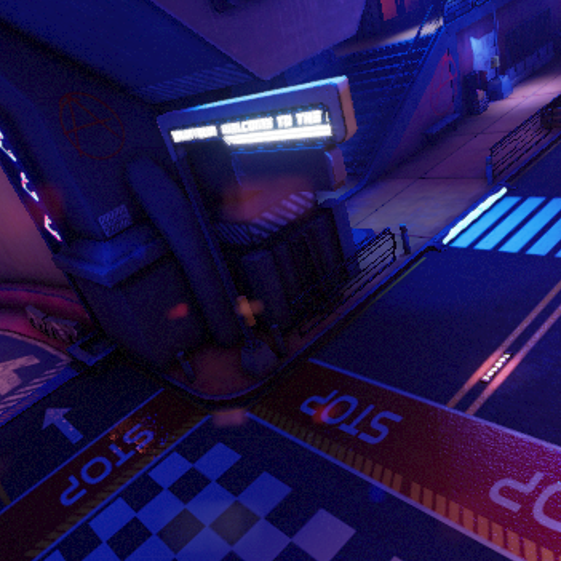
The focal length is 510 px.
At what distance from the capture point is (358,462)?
11003 mm

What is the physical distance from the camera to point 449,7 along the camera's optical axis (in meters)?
30.0

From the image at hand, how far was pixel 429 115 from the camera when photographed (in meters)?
28.0

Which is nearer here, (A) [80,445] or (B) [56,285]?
(A) [80,445]

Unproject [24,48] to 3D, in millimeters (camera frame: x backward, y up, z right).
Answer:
(-12984, 5534, -6286)

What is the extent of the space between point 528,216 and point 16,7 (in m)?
16.2

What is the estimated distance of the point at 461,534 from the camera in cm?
891

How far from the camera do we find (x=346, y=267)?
1661 cm

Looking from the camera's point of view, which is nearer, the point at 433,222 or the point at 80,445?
the point at 80,445

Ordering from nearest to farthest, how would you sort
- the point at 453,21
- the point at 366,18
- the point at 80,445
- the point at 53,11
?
the point at 53,11, the point at 80,445, the point at 453,21, the point at 366,18

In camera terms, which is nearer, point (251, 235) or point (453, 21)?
point (251, 235)

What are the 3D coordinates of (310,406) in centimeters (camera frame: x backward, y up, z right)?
(-1309, -335, 77)

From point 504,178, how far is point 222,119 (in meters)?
15.0

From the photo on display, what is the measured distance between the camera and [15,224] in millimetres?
22081

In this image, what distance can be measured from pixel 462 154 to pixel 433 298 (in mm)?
11859

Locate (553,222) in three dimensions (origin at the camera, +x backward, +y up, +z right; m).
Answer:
(-17.76, 1.68, 8.76)

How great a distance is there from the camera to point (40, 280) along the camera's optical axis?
78.6ft

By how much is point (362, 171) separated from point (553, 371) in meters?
15.5

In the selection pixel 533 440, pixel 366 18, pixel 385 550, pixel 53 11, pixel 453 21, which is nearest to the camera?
pixel 385 550

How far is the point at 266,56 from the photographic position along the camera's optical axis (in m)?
11.7

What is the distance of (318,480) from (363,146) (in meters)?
20.6

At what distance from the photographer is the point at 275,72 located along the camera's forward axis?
39.1 ft

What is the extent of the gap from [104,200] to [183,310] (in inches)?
162
